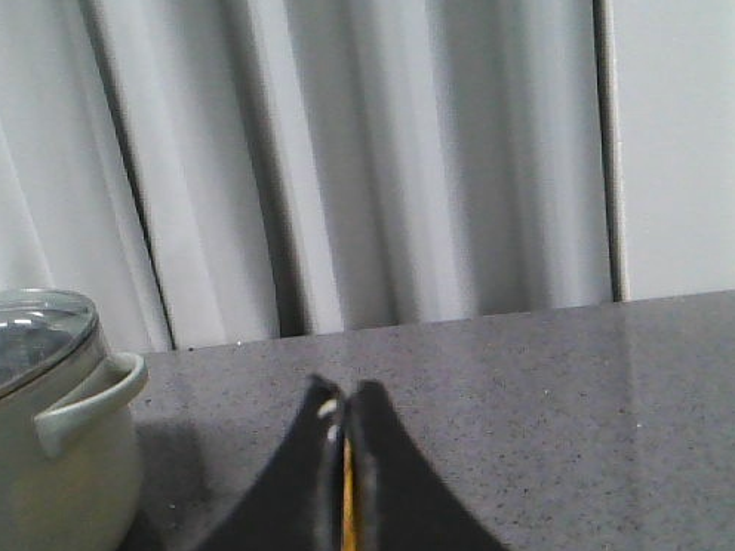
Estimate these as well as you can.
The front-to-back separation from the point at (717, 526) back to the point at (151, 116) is 303mm.
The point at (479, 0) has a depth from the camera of 670mm.
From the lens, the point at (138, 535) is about 473mm away.
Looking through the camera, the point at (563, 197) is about 694mm away.
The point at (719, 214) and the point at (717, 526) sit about 355mm from each other.
